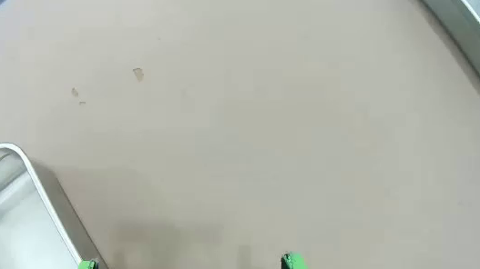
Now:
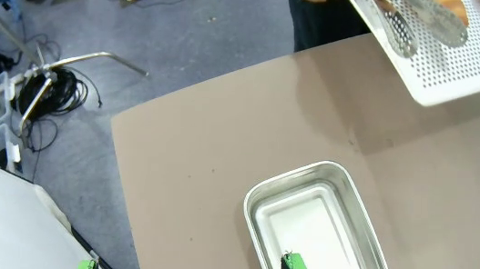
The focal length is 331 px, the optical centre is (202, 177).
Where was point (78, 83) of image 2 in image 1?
out of view
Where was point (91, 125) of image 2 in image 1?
out of view
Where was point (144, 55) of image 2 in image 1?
hidden
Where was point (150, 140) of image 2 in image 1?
out of view
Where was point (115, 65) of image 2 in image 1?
out of view
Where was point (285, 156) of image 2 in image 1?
out of view
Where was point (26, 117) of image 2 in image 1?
out of view
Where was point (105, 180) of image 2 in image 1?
out of view
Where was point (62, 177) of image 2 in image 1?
out of view
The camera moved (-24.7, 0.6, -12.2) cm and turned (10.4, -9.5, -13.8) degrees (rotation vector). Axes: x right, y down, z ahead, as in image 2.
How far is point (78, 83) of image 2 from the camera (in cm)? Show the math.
Match in image 1: out of view, so can't triangulate
Estimated depth ≈ 170.0 cm
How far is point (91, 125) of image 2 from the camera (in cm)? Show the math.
Match in image 1: out of view, so can't triangulate
Estimated depth ≈ 160.1 cm
